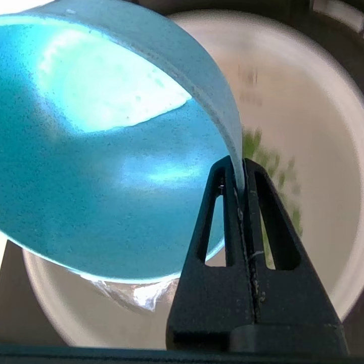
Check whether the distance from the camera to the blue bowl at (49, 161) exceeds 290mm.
no
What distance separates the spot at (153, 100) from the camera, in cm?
About 16cm from the camera.
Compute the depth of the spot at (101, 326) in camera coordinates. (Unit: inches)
9in, roughly.
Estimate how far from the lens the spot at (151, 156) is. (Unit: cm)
17cm or so.
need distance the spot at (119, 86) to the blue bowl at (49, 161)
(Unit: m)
Roughly 0.05m in a straight line.
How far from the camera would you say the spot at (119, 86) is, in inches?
The camera is 6in from the spot at (119, 86).
